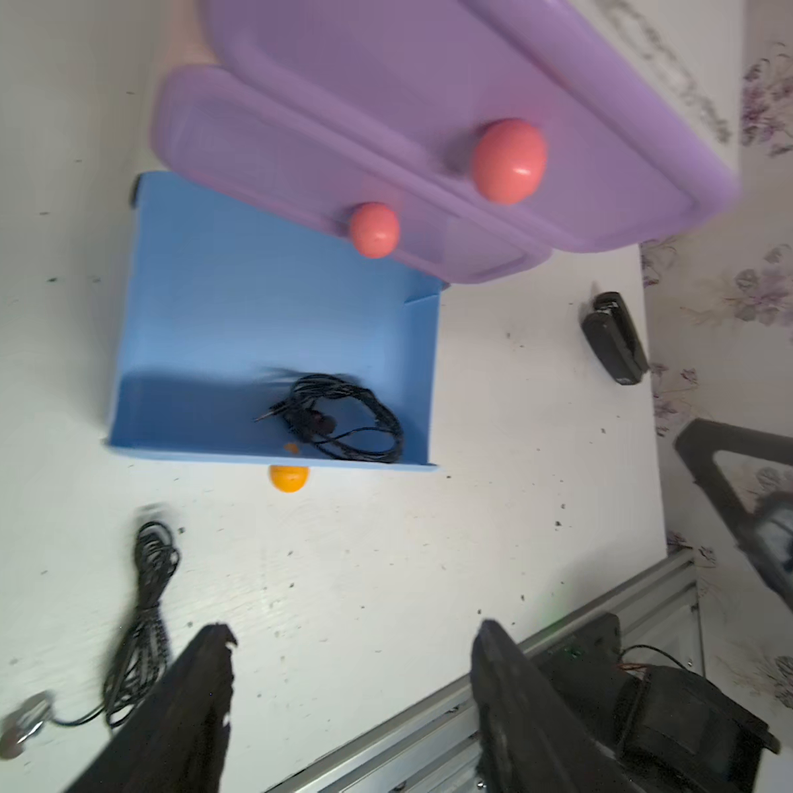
Which ways, and how much each, should the gripper shift so its fingertips land on the pink knob at pixel x=509, y=155? Report lengths in centimeters. Roughly is fine. Spell it out.
Answer:
right by five centimetres, up by nine centimetres, forward by ten centimetres
What's the straight-line gap from fingertip to the purple drawer at pixel x=232, y=139? Report lengths in centimeters. Roughly is fine. Spell it out.
Answer:
sixteen centimetres
